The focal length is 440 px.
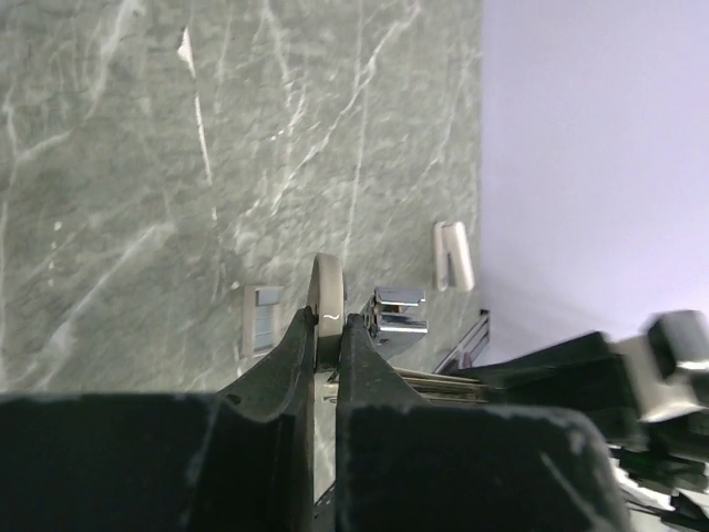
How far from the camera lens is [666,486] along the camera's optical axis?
1.260 feet

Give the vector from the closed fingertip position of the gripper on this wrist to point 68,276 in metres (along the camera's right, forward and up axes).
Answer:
(-0.147, 0.082, 0.014)

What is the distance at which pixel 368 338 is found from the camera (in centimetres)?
11.4

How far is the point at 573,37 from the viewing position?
2.258 ft

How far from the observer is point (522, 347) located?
2.895ft

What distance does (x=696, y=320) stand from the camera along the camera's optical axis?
0.932ft

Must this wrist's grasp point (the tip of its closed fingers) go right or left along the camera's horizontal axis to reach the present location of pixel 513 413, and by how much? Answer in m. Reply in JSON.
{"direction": "right", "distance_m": 0.018}

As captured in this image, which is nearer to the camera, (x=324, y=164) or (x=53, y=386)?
(x=53, y=386)

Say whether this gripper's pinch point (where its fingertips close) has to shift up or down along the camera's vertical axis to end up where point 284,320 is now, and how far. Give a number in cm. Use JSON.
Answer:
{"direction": "down", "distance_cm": 2.8}

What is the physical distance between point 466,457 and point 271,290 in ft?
1.063

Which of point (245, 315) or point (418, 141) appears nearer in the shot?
point (245, 315)

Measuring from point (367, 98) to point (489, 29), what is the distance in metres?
0.439

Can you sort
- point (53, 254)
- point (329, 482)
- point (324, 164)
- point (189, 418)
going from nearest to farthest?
point (189, 418) → point (329, 482) → point (53, 254) → point (324, 164)

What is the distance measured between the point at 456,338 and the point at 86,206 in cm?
63.7

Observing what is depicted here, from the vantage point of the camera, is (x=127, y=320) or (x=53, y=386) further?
(x=127, y=320)

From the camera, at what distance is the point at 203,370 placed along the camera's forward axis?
31.2cm

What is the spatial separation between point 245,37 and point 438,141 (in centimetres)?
36.3

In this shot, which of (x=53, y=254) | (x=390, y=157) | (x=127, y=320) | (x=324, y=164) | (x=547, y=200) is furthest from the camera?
(x=547, y=200)

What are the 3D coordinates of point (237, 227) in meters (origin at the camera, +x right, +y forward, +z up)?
(-0.087, 0.326, 0.031)

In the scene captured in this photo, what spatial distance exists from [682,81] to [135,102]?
0.743 metres

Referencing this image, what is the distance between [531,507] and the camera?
0.092ft

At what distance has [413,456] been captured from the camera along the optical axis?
3.1 cm

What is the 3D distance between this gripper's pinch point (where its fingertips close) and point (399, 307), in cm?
2.3

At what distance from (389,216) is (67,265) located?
1.163 ft

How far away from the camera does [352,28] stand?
42.1cm

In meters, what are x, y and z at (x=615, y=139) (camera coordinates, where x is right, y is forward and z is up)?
(0.425, 0.695, 0.210)

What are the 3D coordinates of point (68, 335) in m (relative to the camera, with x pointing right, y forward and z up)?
(-0.155, 0.234, -0.036)
